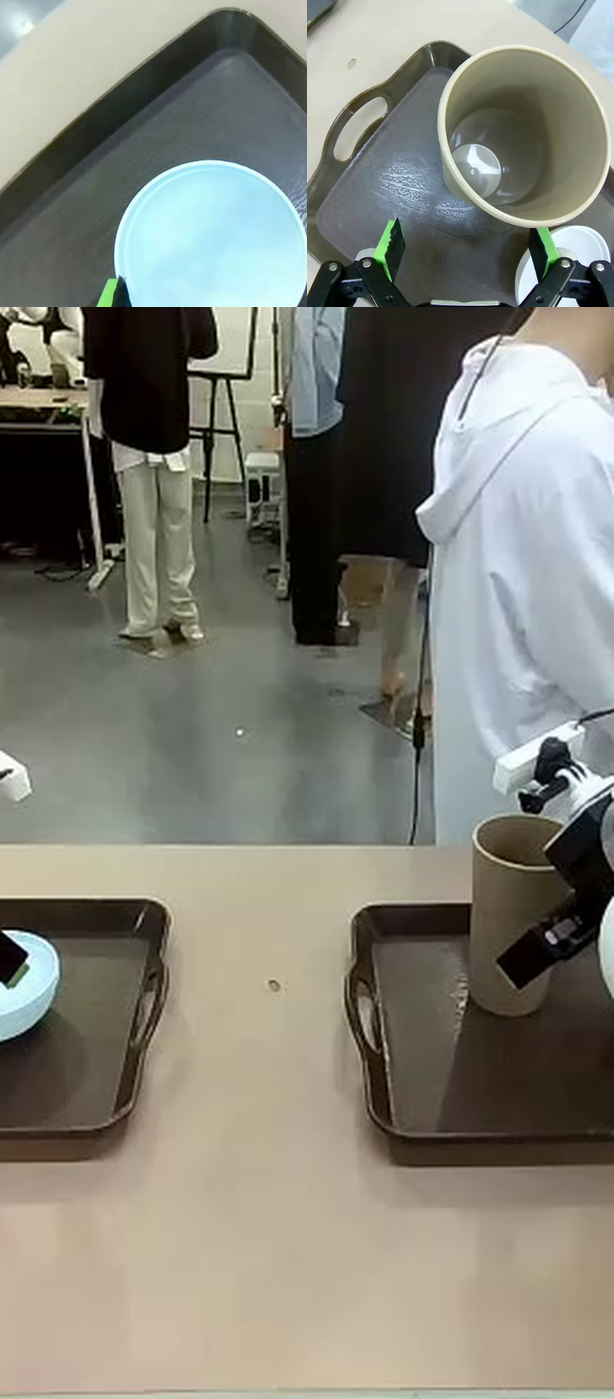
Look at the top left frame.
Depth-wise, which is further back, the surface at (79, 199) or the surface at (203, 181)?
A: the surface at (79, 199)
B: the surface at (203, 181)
A
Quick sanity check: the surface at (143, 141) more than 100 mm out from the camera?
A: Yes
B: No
A
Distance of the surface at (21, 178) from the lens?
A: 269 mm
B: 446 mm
A
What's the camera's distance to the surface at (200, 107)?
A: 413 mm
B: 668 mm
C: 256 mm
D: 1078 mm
C
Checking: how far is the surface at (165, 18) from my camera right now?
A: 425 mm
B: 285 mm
B
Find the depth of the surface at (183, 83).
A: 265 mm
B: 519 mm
A
